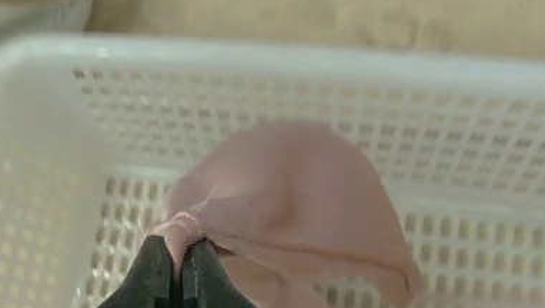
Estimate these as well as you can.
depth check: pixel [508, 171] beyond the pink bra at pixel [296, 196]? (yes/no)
Yes
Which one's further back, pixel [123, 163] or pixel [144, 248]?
Pixel [123, 163]
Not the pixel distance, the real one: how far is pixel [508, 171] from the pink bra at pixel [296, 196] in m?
0.182 metres
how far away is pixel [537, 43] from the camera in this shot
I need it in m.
0.396 metres
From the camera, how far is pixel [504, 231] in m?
0.356 metres
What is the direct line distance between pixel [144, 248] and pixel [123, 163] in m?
0.259 metres
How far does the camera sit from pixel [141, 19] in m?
0.420 metres
